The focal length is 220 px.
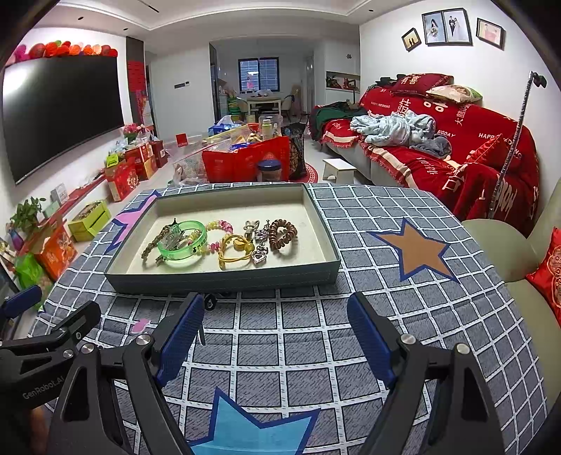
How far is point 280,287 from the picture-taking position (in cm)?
23.6

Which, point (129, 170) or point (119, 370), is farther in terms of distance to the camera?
point (129, 170)

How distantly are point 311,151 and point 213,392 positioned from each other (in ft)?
9.682

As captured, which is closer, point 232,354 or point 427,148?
point 232,354

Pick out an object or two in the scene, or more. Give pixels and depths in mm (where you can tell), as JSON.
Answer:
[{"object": "yellow elastic band", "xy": [235, 254]}, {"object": "tabletop stand red gift bags", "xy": [245, 161], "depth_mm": 732}, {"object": "brown beaded bracelet", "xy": [154, 242]}, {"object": "brown spiral hair tie", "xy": [283, 234]}, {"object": "green bangle", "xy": [182, 242]}, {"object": "tray", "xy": [224, 278], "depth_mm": 220}]

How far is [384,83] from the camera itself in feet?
6.196

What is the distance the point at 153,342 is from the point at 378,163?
1506 millimetres

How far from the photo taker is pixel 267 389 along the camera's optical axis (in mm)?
149

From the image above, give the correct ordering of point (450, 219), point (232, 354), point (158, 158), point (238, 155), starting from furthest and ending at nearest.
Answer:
point (158, 158) → point (238, 155) → point (450, 219) → point (232, 354)

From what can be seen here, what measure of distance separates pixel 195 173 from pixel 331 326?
81.5 centimetres

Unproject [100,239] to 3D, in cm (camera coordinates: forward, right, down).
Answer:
(32.7, -34.7, 0.1)

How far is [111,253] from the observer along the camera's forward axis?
29.4 cm

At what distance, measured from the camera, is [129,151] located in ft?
6.383

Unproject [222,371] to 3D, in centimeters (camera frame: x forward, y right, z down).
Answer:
(16.2, -4.6, 11.8)

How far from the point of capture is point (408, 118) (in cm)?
130.7

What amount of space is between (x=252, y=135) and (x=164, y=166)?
216.6cm

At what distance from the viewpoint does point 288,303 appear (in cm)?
22.3

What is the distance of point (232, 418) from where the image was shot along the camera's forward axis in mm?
127
